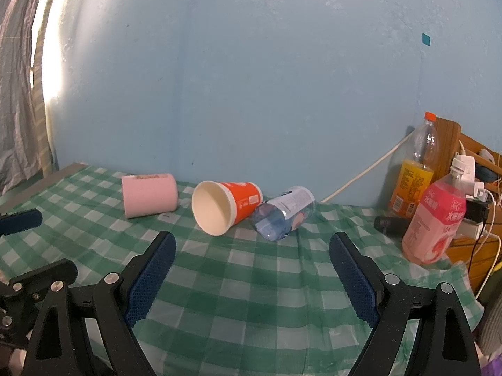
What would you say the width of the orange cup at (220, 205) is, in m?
About 0.104 m

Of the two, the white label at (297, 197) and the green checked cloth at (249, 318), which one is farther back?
The white label

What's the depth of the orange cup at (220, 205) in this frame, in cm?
About 34.2 cm

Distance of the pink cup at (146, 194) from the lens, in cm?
About 31.4 cm

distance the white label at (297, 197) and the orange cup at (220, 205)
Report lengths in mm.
About 128 mm

